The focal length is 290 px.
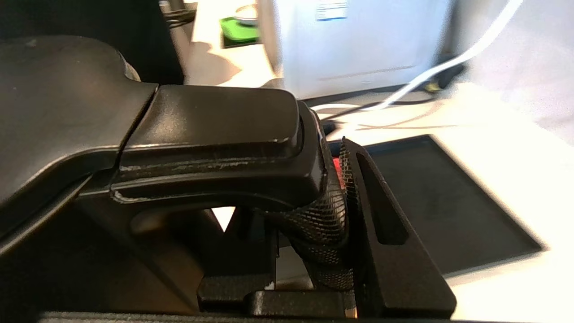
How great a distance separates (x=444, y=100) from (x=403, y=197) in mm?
327

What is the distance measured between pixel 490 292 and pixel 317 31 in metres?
0.478

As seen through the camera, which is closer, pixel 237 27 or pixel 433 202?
pixel 433 202

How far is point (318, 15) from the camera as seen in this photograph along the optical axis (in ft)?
1.695

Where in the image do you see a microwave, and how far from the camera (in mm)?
(358, 40), 562 mm

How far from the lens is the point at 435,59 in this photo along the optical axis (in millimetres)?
633

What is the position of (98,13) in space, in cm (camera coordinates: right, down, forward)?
(-41.6, -32.8, 62.4)

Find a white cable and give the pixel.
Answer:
(448, 62)

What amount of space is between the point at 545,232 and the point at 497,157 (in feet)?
0.511

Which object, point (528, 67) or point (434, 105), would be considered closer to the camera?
point (528, 67)

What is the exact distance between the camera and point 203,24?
1.168 metres

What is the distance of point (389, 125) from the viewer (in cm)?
58.4

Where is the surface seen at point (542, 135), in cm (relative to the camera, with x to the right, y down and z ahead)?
(41.2, -4.6, 46.4)

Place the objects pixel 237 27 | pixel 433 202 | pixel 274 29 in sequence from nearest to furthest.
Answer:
pixel 433 202
pixel 274 29
pixel 237 27

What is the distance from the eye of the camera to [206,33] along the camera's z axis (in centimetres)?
110.1

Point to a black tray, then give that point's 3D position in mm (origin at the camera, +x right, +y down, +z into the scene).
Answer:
(444,202), at (232, 58, 429)

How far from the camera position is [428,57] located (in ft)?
2.051

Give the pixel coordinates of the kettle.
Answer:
(53, 103)

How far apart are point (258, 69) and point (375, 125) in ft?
1.479

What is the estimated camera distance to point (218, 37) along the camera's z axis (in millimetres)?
1065

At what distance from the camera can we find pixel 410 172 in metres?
0.475

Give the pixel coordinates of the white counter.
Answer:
[506, 148]
